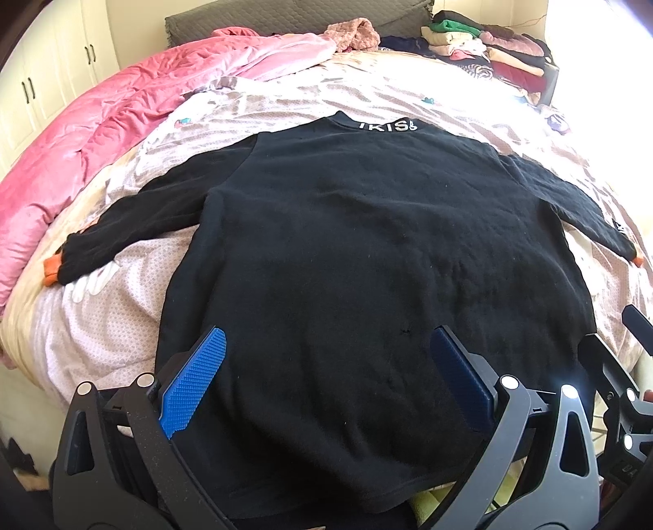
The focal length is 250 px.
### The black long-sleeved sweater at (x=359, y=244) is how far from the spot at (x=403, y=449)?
Best guess: 163 mm.

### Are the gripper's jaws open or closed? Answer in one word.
Open

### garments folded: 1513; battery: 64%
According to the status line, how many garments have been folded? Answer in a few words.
1513 garments

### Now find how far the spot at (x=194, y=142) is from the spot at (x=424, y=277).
Approximately 427 mm.

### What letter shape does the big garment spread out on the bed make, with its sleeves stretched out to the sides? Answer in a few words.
A T shape

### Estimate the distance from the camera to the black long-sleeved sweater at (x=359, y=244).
Maybe 208 mm.

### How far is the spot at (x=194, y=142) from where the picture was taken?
It's roughly 371 mm from the lens.

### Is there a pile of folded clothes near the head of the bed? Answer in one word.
Yes

